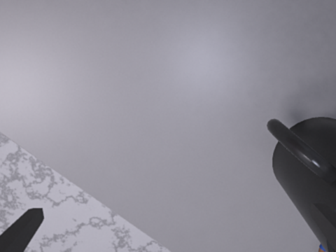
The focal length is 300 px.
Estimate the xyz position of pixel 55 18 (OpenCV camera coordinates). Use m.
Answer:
(-0.086, -0.082, 0.228)

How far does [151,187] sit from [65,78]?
0.12 m

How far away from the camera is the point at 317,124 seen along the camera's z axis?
0.23 meters

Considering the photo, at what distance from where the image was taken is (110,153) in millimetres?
259

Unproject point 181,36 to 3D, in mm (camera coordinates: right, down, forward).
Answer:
(11, -69, 228)

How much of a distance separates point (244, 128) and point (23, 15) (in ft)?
0.64

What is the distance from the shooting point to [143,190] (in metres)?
0.27

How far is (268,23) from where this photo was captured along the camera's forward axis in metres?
0.22

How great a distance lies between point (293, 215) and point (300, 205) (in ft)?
0.28

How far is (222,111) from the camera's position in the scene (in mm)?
244

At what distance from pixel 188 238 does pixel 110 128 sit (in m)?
0.13

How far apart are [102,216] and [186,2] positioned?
1.09 m

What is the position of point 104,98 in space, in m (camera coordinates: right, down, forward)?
(-0.053, -0.022, 0.245)

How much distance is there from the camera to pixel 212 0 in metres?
0.22

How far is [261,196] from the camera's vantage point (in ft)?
0.87

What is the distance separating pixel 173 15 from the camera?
22.4 cm

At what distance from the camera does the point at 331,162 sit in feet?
0.59
